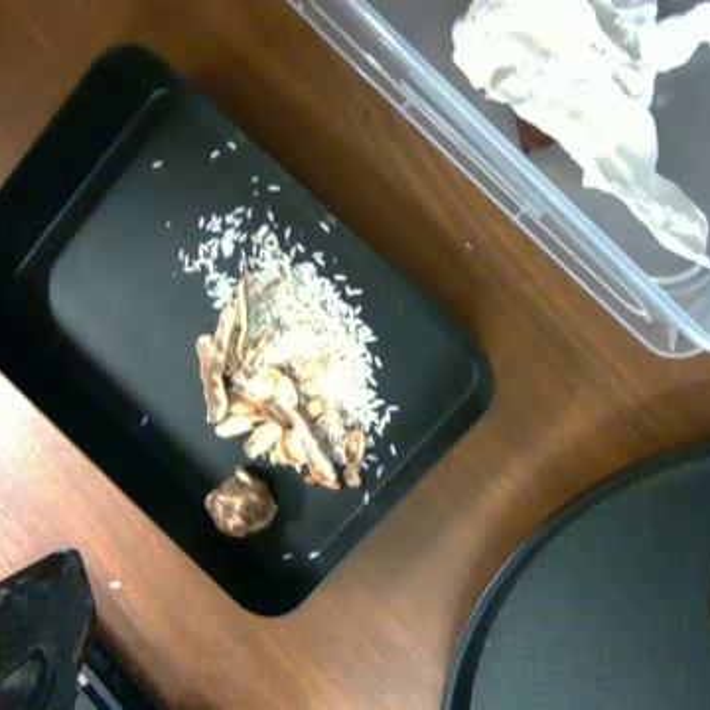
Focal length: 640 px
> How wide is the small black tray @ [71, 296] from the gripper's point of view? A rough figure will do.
19 cm
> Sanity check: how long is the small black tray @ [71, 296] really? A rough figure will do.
28 cm
